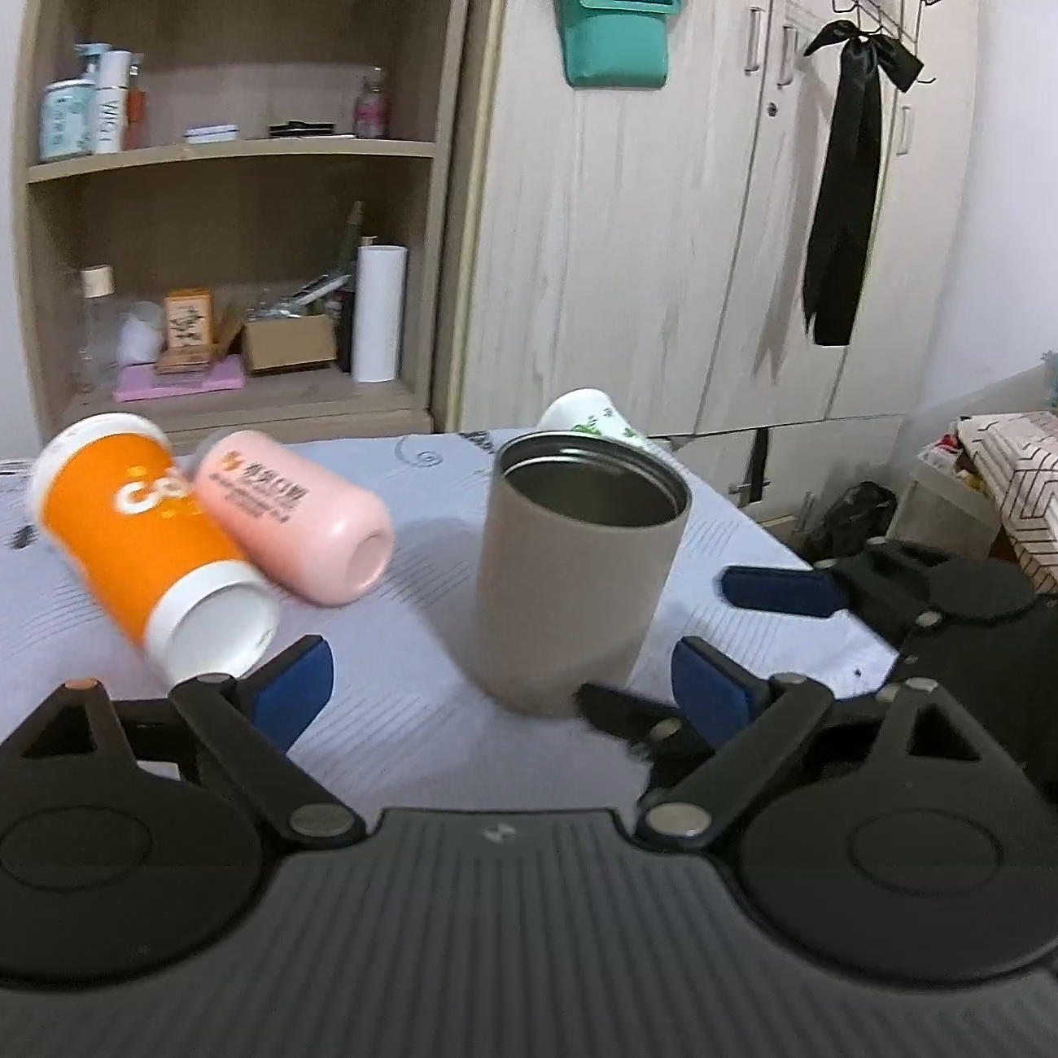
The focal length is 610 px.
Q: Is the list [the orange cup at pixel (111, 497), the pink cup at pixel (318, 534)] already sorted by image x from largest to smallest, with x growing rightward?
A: No
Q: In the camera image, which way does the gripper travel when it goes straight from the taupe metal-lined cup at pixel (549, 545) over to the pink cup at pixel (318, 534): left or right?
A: Left
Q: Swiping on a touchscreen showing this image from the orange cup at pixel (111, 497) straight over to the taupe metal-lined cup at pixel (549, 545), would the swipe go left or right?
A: Right
